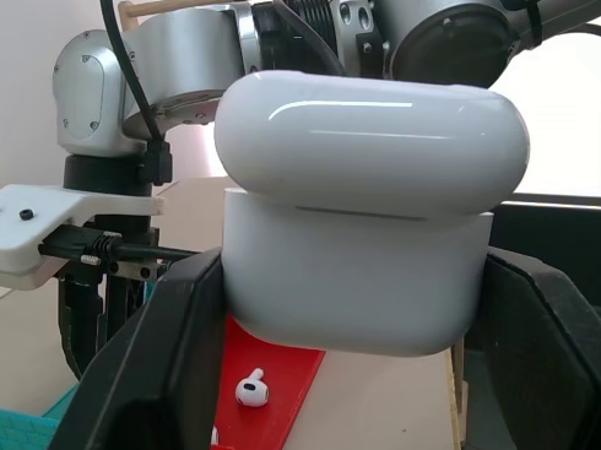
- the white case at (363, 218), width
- around 4.8 centimeters
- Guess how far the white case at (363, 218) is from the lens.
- around 8.4 centimeters
